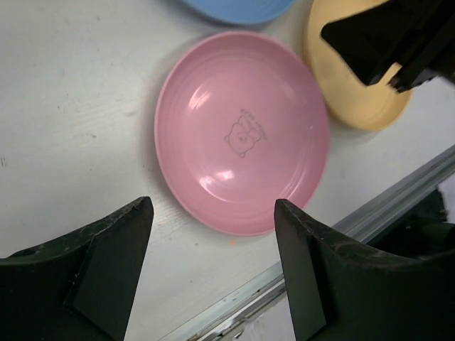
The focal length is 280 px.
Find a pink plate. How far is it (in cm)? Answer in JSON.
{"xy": [242, 136], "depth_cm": 29.3}
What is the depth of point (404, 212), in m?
0.423
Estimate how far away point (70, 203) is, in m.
0.227
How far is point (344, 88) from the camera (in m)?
0.355
